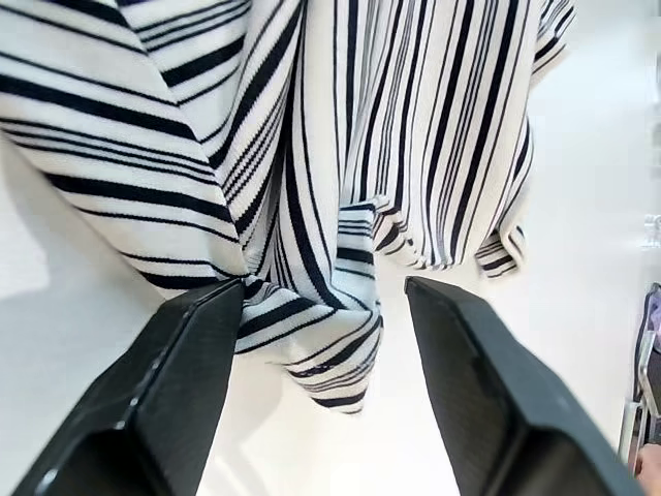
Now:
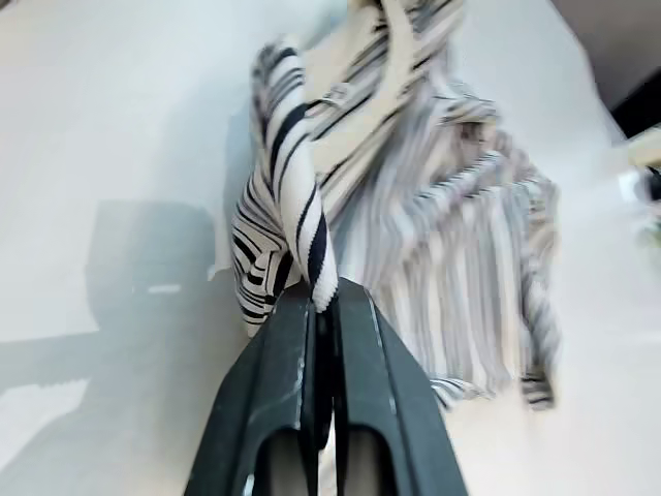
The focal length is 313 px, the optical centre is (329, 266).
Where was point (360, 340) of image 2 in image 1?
moved
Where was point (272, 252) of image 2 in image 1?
moved
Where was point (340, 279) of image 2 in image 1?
moved
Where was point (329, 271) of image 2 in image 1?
moved
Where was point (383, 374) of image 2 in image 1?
moved
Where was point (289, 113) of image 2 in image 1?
moved
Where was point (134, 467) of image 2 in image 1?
out of view
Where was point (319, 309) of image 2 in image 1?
moved
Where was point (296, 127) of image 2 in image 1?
moved
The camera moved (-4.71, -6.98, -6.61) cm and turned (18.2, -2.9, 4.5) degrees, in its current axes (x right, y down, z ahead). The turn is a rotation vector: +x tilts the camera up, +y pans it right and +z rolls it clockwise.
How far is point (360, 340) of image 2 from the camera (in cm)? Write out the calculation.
Match in image 1: it moved, so can't triangulate
Estimated depth ≈ 6.5 cm
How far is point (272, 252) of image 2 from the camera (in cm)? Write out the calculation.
Match in image 1: it moved, so can't triangulate
Estimated depth ≈ 11.1 cm
